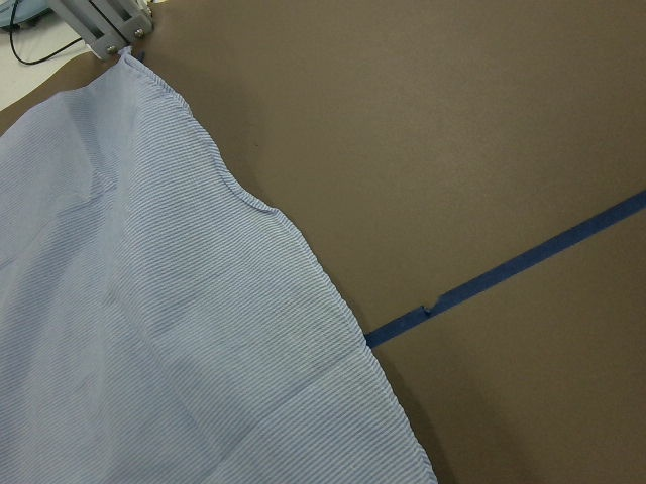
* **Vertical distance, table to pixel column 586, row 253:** 0 mm
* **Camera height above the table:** 302 mm
